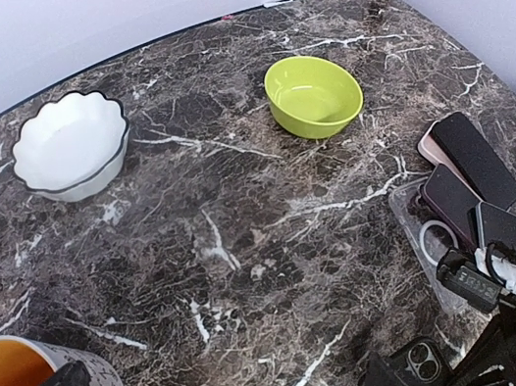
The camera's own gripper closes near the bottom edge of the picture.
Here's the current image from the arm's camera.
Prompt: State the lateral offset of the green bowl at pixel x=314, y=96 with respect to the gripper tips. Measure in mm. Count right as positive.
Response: 111

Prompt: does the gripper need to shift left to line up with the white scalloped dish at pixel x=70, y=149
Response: Yes

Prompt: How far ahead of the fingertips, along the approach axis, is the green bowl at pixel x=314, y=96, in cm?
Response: 35.0

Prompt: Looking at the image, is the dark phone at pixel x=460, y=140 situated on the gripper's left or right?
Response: right

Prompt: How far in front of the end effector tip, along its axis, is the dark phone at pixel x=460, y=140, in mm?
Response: 301

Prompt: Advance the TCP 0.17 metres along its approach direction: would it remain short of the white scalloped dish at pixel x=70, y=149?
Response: Yes

